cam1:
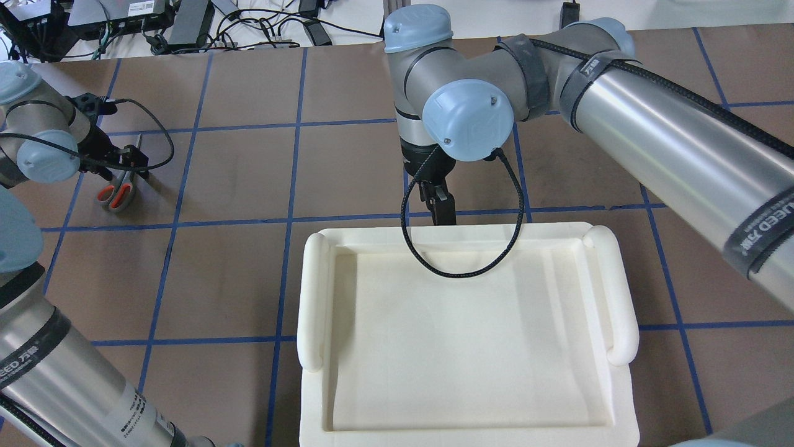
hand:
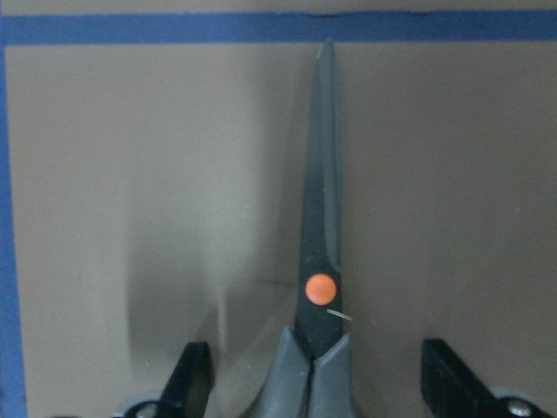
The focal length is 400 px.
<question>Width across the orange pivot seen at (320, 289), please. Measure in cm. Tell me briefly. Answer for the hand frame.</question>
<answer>Somewhere near 1.1cm.</answer>
